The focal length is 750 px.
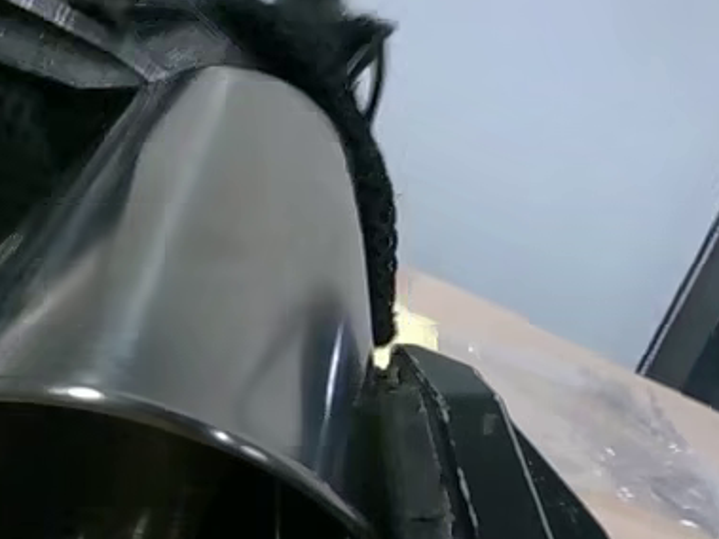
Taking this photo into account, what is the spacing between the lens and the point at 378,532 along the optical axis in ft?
0.206

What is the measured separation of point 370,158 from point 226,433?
0.258 ft

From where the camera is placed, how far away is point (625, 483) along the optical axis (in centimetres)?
40.0

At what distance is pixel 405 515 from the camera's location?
64 mm

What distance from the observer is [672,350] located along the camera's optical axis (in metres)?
0.792

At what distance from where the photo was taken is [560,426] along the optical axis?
0.439m

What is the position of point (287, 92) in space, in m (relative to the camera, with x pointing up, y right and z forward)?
(0.025, -0.010, 0.106)

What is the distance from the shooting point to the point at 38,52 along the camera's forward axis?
0.326 ft

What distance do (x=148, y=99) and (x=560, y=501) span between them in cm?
7.3

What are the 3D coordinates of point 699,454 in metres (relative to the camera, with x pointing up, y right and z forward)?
(-0.113, 0.205, 0.471)

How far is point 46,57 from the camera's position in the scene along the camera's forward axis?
0.327 feet

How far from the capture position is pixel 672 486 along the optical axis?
1.362 feet

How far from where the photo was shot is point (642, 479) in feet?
1.351

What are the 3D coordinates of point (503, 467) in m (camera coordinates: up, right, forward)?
(-0.018, 0.013, 0.067)
